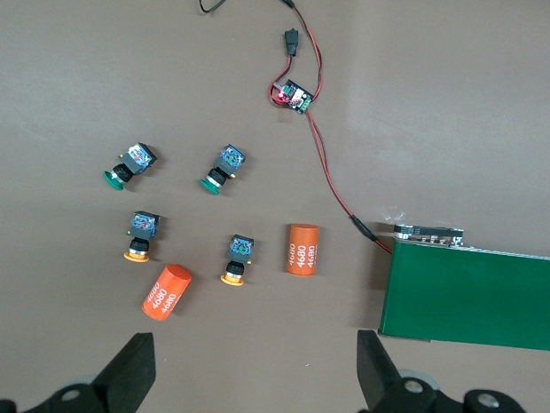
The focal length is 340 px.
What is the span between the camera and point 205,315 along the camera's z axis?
59.6 cm

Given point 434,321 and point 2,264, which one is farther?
point 2,264

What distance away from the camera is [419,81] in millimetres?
555

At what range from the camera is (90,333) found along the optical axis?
0.595 metres

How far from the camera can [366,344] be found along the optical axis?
135mm

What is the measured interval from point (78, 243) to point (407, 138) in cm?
57.7

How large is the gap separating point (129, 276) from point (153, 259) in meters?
0.050

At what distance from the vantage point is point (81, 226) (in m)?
0.574

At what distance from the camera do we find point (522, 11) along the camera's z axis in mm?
545

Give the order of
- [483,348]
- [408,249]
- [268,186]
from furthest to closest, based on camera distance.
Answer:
1. [483,348]
2. [268,186]
3. [408,249]

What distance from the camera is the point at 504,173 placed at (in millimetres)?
575

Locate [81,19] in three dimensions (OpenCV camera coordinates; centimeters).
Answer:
(-30.1, -29.0, 53.5)

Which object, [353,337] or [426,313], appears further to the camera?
[353,337]

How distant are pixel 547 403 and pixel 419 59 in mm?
663

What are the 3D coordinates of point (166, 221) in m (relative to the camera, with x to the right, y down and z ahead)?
(-0.182, 0.025, 0.578)

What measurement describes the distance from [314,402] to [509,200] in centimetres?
49.6

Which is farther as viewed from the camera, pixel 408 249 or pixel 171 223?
pixel 171 223

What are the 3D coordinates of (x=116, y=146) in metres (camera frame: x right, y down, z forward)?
(-0.257, -0.097, 0.560)

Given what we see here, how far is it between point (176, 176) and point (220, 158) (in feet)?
0.289

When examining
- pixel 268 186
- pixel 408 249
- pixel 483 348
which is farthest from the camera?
pixel 483 348

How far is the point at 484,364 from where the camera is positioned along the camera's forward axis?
24.12 inches

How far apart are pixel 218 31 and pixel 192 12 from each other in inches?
1.89

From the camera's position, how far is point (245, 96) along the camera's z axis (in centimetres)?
55.4
